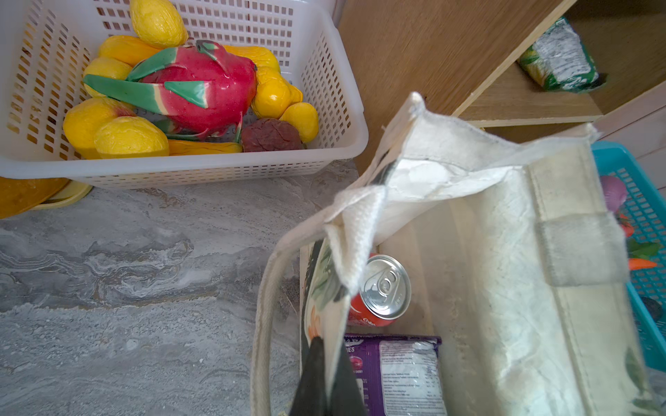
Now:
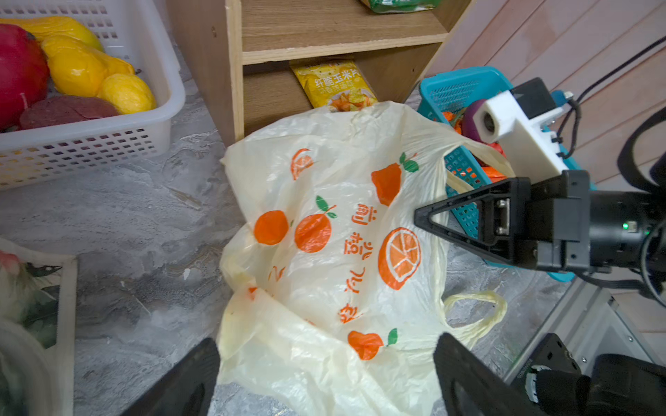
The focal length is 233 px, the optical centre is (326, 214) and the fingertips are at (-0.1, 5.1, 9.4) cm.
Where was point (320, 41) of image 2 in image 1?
[504, 115]
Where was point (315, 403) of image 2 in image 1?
out of view
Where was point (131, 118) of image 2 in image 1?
[322, 152]
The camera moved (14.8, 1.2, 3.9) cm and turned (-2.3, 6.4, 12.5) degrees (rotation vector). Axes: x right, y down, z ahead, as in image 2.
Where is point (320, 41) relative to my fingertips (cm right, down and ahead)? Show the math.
Same point in image 1: (504, 115)
Lens distortion: small
Without the rotation = (504, 115) rotated by (2.3, -6.4, -12.5) degrees = (445, 79)
Disparity in x = 445 - 320 = 125 px
Pixels from centre = 445 - 326 = 119 px
Depth = (focal length × move right - pixels from centre × move ahead) / disparity = (233 × 14.8 - 119 × 3.9) / 125 = (3448.4 - 464.1) / 125 = 2984.3 / 125 = 23.9 cm
Right of the camera ≈ -0.6 cm
Down from the camera ≈ -16.7 cm
Offset = (right, down, depth) - fingertips = (-0.6, -16.7, 23.9) - (-0.1, 5.1, 9.4) = (-0.5, -21.8, 14.5) cm
Between the fingers? no
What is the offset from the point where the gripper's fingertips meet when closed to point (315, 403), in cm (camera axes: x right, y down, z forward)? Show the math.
Same point in image 1: out of view, so can't triangulate
Estimated depth ≈ 19.1 cm
Right of the camera ≈ -0.9 cm
Down from the camera ≈ 14.4 cm
Offset = (right, down, depth) - fingertips = (-0.9, 14.4, 19.1) - (-0.1, 5.1, 9.4) = (-0.8, 9.3, 9.7) cm
Between the fingers? no
